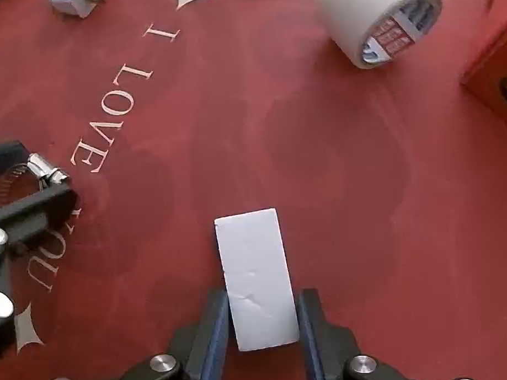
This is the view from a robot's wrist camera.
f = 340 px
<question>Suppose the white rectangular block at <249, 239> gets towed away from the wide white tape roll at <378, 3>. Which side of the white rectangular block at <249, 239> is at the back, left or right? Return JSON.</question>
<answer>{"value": "right"}</answer>
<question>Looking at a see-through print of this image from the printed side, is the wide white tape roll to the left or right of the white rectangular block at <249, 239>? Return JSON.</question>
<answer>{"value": "right"}</answer>
